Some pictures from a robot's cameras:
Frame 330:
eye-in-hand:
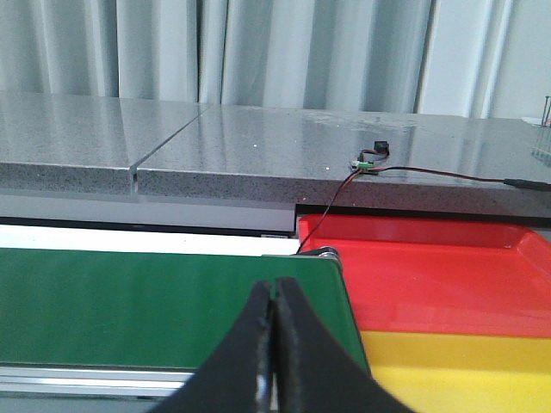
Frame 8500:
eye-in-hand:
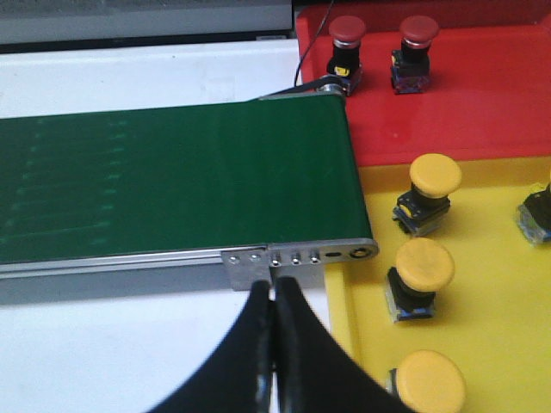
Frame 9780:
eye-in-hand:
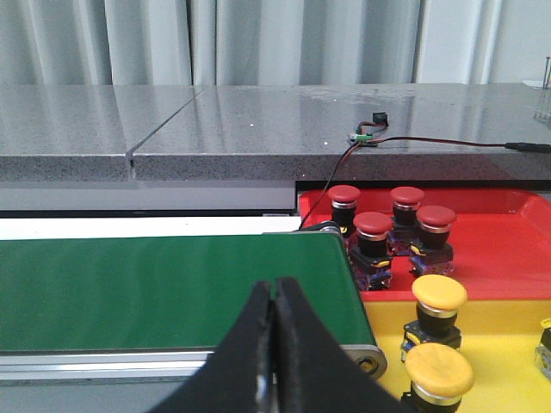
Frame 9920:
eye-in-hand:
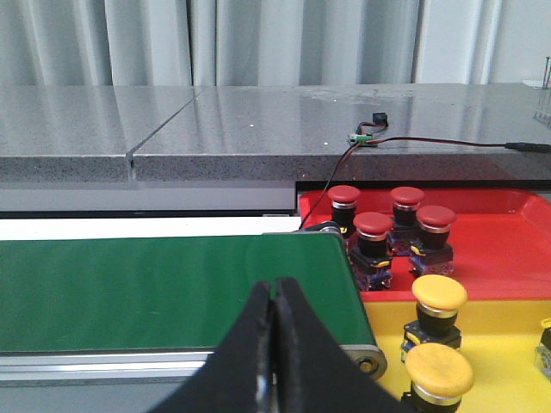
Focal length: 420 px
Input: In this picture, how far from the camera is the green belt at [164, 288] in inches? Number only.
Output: 13.2
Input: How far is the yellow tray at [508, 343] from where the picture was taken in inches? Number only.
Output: 14.4
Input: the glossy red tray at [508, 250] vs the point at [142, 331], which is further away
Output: glossy red tray at [508, 250]
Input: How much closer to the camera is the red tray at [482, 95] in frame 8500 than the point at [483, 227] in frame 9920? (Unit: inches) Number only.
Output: 3.5
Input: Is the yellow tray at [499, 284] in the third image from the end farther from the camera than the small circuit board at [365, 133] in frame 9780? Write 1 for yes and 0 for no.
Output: 0
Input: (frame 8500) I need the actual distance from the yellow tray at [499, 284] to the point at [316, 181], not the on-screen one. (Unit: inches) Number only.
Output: 6.8
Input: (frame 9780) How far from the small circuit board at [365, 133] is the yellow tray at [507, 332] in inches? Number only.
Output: 12.3
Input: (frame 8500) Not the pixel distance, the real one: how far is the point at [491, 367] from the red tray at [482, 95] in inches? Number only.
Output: 11.5
